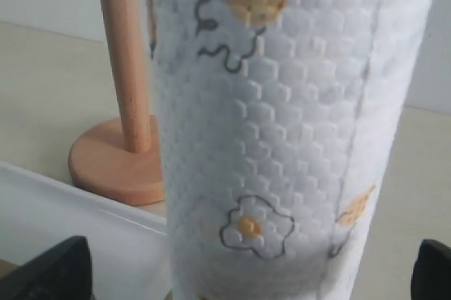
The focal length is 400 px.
Prompt: Say the move that gets the fingers lined up with the paper towel roll.
Response: Right 0.6 centimetres and up 5.7 centimetres.

Prompt: How far is the tray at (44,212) from my fingertips?
Response: 29.6 centimetres.

